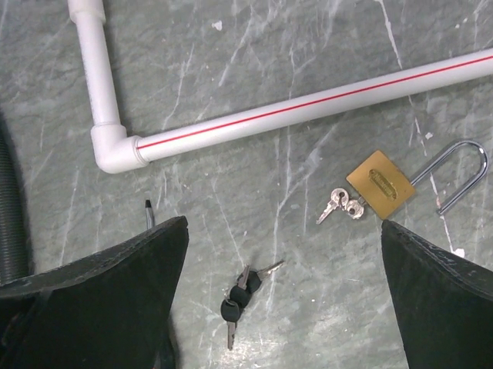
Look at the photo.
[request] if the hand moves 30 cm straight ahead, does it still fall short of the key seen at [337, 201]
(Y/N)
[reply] N.
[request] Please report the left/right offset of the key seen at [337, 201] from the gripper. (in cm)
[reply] Right by 5 cm.
